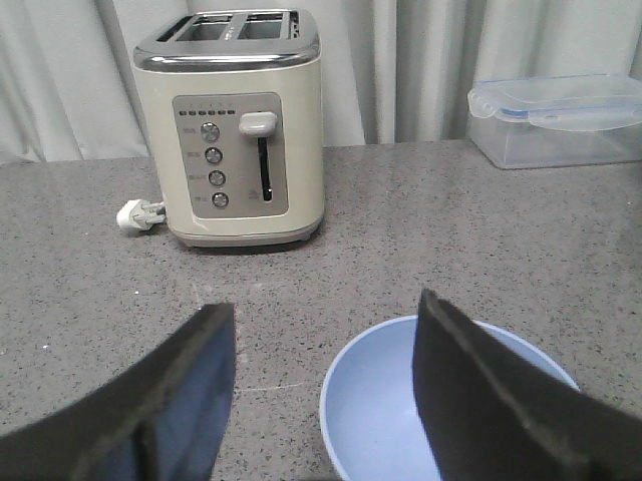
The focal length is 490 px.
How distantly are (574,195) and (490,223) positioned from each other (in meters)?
0.118

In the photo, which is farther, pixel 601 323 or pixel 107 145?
pixel 107 145

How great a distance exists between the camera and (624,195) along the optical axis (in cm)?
53.5

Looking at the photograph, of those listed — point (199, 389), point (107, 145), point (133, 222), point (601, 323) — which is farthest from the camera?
point (107, 145)

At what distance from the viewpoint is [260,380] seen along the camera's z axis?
1.097 feet

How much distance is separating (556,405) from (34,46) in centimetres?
69.0

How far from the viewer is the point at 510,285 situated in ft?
1.352

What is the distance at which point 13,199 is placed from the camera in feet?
1.876

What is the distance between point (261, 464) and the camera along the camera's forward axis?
0.284 meters

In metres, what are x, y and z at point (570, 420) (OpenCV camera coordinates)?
(0.034, 0.028, 0.068)

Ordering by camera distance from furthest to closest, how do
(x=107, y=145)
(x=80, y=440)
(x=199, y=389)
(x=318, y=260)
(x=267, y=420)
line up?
1. (x=107, y=145)
2. (x=318, y=260)
3. (x=267, y=420)
4. (x=199, y=389)
5. (x=80, y=440)

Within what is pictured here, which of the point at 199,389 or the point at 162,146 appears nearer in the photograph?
the point at 199,389

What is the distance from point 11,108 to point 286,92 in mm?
455

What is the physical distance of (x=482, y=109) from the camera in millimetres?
600

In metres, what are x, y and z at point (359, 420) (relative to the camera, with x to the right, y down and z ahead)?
(0.022, 0.116, 0.284)

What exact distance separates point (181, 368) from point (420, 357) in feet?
0.178

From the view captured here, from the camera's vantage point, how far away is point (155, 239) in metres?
0.487

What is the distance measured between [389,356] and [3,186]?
53.9cm

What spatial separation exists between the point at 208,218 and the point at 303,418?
7.75 inches

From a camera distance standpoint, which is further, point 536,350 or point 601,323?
point 601,323

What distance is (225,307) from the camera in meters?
0.109

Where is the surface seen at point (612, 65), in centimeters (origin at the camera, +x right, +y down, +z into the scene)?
(39.3, -20.7, 67.1)

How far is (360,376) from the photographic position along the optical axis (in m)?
0.290
